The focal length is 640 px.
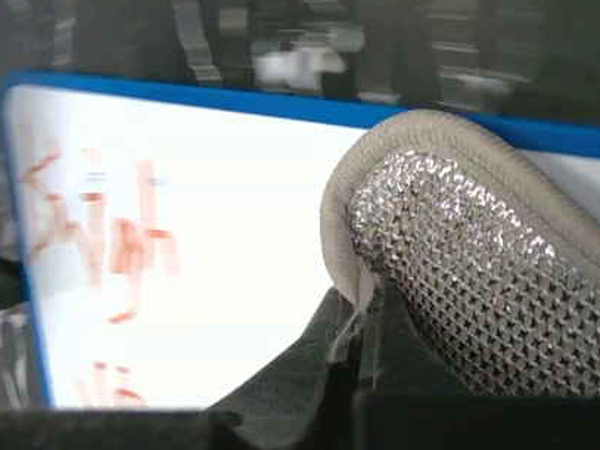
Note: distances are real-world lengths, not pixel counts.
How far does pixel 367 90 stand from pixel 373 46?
0.010 m

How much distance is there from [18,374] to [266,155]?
0.235 metres

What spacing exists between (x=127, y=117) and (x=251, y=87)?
60 mm

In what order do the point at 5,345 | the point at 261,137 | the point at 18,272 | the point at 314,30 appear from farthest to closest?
the point at 5,345 → the point at 18,272 → the point at 261,137 → the point at 314,30

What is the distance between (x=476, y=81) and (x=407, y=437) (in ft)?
0.349

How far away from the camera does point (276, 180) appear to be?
0.175m

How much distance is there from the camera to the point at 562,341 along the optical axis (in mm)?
112

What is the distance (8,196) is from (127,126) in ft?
0.364

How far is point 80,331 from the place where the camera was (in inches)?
10.92

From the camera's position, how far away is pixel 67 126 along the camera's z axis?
0.812ft

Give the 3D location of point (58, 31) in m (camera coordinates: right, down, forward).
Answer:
(-0.083, -0.068, 0.239)

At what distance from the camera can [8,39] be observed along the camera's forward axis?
0.267 m

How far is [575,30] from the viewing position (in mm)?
110

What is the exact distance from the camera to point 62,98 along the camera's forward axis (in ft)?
0.805

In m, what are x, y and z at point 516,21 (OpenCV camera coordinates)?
(0.042, -0.039, 0.118)

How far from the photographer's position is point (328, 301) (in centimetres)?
13.0

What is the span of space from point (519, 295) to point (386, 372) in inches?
1.59

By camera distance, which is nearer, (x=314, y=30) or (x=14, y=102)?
(x=314, y=30)

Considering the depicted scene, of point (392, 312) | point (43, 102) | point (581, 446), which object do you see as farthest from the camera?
point (43, 102)

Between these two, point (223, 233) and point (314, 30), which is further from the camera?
point (223, 233)

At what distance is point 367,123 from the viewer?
14.9cm

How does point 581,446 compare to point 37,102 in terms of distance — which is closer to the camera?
point 581,446

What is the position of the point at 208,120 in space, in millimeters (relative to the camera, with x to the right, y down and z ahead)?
(-25, -30, 189)
